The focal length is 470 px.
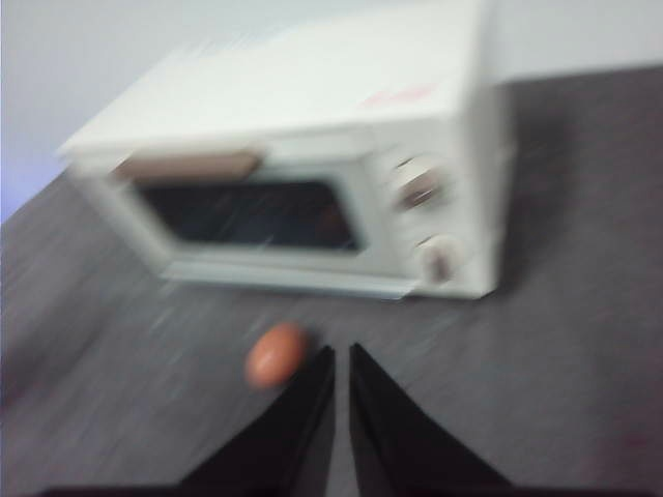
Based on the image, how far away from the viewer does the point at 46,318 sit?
578 millimetres

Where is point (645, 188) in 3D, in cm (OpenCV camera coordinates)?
(29.5, -5.6, 45.3)

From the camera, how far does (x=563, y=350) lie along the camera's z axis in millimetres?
361

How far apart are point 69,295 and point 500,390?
1.727ft

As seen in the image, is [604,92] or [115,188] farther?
[604,92]

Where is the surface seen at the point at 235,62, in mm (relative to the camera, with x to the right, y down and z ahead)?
(-99, -176, 448)

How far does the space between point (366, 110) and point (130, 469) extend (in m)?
0.350

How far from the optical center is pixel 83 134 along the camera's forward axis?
431 mm

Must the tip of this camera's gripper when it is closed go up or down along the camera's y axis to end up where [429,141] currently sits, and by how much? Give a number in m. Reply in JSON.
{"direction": "up", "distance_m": 0.095}

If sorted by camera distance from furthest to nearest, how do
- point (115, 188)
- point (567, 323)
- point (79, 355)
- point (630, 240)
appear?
point (79, 355) → point (115, 188) → point (630, 240) → point (567, 323)

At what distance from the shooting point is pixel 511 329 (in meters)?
0.386

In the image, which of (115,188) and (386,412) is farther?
(115,188)

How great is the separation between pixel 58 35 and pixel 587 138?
92.5 cm

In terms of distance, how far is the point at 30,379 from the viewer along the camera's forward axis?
0.508m

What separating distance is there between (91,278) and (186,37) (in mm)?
448

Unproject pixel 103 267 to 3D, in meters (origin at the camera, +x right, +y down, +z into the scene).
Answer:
(-0.313, 0.028, 0.621)

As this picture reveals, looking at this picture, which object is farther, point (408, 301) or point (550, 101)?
point (550, 101)

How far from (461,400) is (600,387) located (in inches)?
3.80

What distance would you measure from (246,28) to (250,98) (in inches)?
18.09

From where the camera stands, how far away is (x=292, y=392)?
0.309ft

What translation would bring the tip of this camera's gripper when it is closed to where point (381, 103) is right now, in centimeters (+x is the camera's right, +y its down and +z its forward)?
(2.6, -12.3, 18.0)

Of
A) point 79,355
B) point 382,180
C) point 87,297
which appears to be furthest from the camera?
point 87,297

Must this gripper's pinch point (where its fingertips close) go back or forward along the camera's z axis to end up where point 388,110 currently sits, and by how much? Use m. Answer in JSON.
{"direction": "forward", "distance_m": 0.171}

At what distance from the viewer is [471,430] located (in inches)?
13.30

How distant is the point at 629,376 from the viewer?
13.12 inches

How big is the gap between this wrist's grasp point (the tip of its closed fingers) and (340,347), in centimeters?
30.6

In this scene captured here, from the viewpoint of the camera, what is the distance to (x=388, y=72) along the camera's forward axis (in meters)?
0.332
